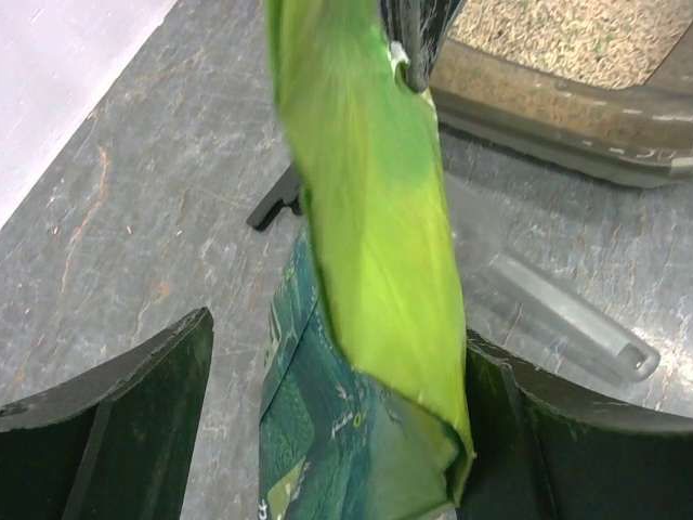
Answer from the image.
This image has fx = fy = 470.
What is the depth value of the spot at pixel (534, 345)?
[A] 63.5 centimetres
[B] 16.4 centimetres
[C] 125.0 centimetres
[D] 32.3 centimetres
D
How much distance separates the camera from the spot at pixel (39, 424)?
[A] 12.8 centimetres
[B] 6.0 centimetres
B
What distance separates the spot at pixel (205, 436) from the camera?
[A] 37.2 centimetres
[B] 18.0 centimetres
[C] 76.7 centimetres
A
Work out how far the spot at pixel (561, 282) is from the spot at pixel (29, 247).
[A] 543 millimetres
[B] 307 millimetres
A
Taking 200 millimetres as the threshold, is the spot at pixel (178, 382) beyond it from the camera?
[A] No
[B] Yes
A
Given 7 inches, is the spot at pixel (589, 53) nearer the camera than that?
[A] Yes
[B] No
B
